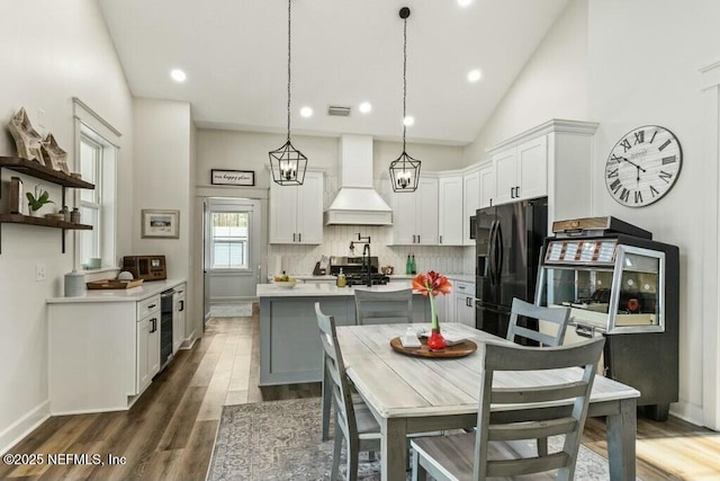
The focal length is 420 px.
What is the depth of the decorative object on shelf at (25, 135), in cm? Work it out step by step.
Opposite edges: (21, 106), (42, 164)
Real span ≈ 42.1 cm
Span in pixels = √((42 - 21)² + (164 - 106)²) = 62 px
Distance = focal length × real span / span in pixels = 420 × 42.1 / 62 = 285.2 cm
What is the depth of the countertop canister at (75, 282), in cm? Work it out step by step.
Opposite edges: (75, 270), (75, 297)
Real span ≈ 21.7 cm
Span in pixels = 297 - 270 = 27 px
Distance = focal length × real span / span in pixels = 420 × 21.7 / 27 = 337.6 cm
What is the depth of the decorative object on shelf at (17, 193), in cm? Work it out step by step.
Opposite edges: (16, 176), (17, 214)
Real span ≈ 24.7 cm
Span in pixels = √((17 - 16)² + (214 - 176)²) = 38 px
Distance = focal length × real span / span in pixels = 420 × 24.7 / 38 = 273.0 cm
